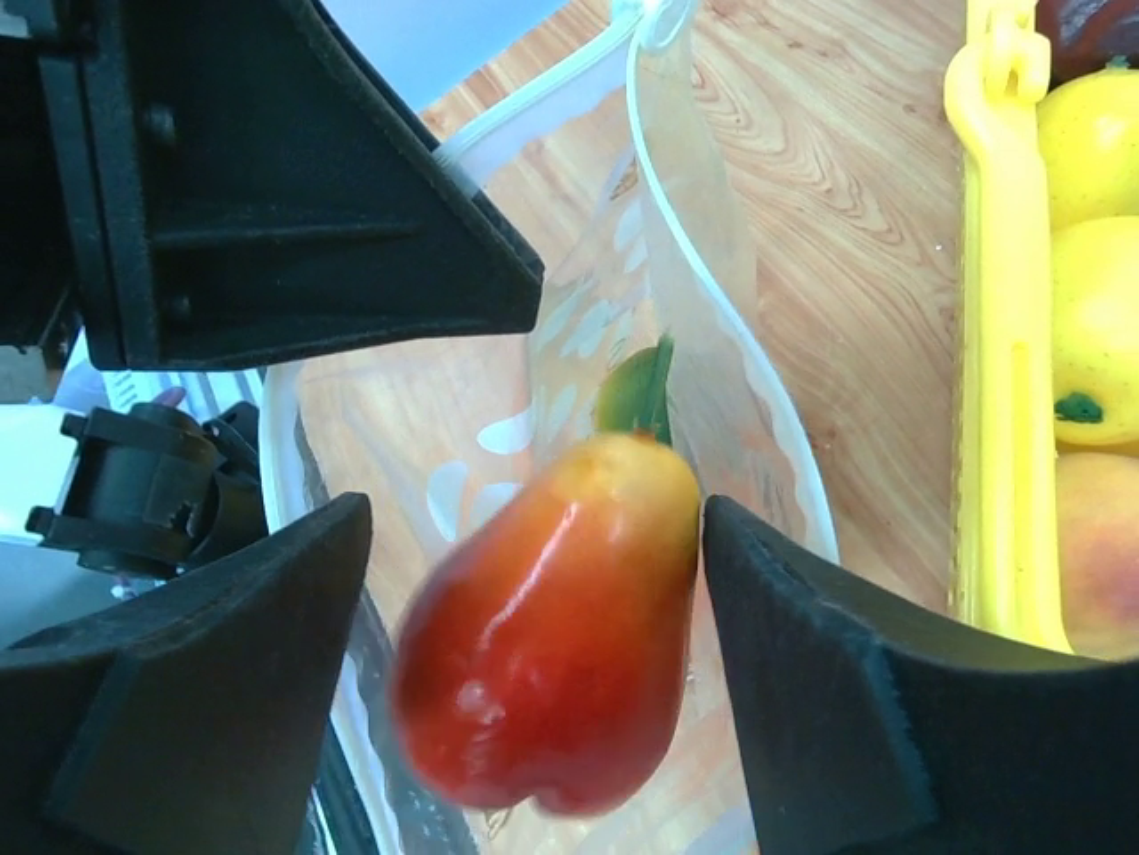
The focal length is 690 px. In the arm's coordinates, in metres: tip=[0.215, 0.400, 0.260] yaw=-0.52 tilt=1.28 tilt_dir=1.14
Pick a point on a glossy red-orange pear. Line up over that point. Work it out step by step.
Glossy red-orange pear: at (543, 645)
Going straight down, the gripper lands at: (534, 513)
Gap right in the image ~ 0.007 m
Gap up in the image ~ -0.028 m
Image right, in the arm's axes = (cos(yaw), sin(yaw)) = (cos(-0.52), sin(-0.52)) = (0.868, -0.497)
Image up, in the arm's axes = (-sin(yaw), cos(yaw)) = (0.497, 0.868)
Move = gap right * image right + gap up * image up = 0.007 * (0.868, -0.497) + (-0.028) * (0.497, 0.868) = (-0.008, -0.028) m
New position = tip + move = (0.215, 0.400) + (-0.008, -0.028) = (0.207, 0.372) m
Length of the move = sqrt((-0.008)**2 + (-0.028)**2) = 0.029 m
Lined up to begin with (within 0.02 m)? 0.029 >= 0.02, so no
